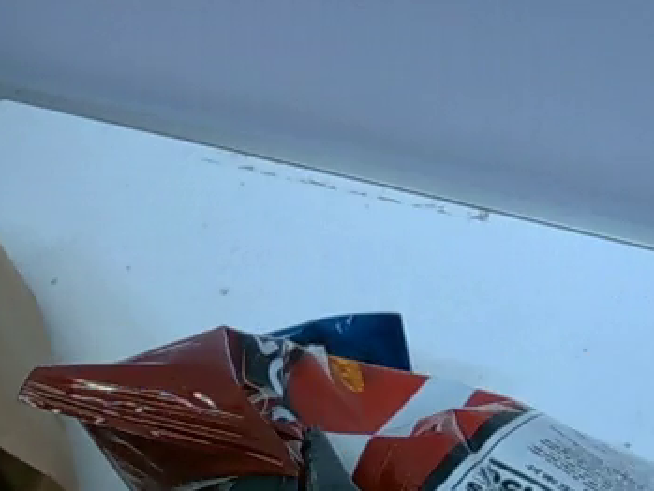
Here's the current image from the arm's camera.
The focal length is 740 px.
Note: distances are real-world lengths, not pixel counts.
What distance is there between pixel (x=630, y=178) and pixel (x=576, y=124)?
approx. 7 centimeters
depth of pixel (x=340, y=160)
approx. 73 centimeters
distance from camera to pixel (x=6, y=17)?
approx. 80 centimeters
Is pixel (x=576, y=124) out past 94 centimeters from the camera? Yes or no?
no
